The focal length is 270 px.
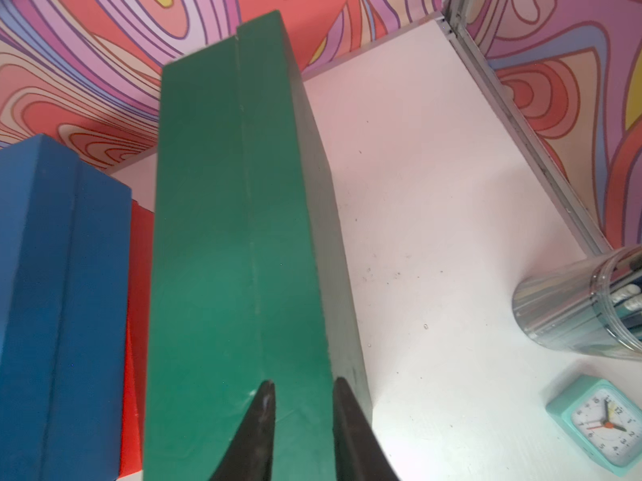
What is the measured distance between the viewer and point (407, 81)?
1.592 feet

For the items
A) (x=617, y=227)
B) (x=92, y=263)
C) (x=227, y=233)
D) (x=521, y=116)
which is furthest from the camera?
(x=521, y=116)

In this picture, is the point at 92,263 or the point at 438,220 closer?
the point at 92,263

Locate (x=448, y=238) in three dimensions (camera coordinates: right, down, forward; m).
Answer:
(0.182, -0.002, 0.398)

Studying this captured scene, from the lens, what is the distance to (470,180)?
1.365 ft

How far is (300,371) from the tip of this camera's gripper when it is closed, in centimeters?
6.0

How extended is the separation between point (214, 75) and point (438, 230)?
338mm

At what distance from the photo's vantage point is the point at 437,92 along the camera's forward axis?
46.8cm

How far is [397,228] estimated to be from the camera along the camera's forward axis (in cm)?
41.5

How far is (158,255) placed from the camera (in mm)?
194

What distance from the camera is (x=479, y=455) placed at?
322 millimetres

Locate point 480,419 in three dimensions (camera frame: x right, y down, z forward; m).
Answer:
(0.189, 0.199, 0.331)

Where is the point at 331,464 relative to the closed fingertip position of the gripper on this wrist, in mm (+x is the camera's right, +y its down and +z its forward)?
(9, 54, 41)

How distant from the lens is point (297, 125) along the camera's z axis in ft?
0.670

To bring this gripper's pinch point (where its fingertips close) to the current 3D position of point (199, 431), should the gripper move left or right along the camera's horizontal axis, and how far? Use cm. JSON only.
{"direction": "left", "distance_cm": 6.7}

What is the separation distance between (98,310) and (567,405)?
0.522 meters

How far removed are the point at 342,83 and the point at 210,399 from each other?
0.520 meters

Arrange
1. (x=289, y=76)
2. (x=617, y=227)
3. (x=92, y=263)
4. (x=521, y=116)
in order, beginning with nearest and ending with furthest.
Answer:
(x=289, y=76) → (x=92, y=263) → (x=617, y=227) → (x=521, y=116)

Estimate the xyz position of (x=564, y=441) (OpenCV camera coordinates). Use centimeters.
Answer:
(26.8, 20.7, 31.2)

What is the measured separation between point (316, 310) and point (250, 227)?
6.9cm

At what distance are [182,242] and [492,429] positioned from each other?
15.31 inches

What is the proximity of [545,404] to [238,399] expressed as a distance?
36.1 cm

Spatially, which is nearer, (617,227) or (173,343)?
(173,343)

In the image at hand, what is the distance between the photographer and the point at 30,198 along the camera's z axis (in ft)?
0.817

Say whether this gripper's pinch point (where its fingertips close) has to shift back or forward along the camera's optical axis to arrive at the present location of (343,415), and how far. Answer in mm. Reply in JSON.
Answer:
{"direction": "back", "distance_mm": 20}

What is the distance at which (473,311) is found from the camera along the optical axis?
0.365 meters

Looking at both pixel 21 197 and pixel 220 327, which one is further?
pixel 21 197
